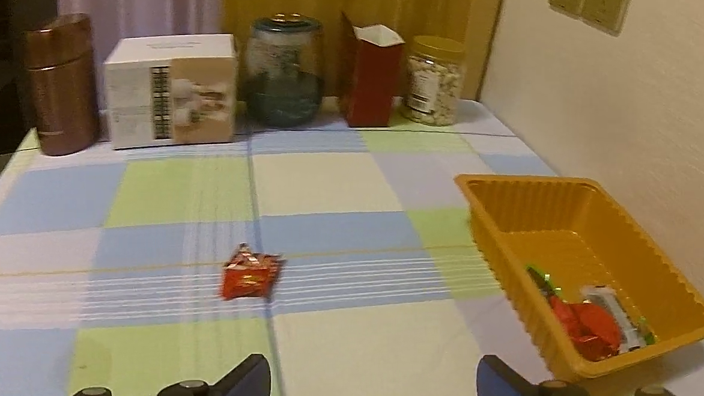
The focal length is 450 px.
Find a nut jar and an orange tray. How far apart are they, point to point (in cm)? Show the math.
Nut jar: pixel (435, 61), depth ≈ 68.2 cm
Orange tray: pixel (555, 224), depth ≈ 54.5 cm
Offset across the image ≈ 30.5 cm
Depth offset = 68.2 − 54.5 = 13.7 cm
Total distance = √(offset across the image² + depth offset²) = √(30.5² + 13.7²) = 33.4 cm
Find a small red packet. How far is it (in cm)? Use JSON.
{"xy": [251, 273], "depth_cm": 40.9}
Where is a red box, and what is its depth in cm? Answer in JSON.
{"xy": [372, 53], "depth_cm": 62.0}
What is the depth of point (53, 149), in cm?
52.9
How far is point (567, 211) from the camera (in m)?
0.54
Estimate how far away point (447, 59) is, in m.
0.68
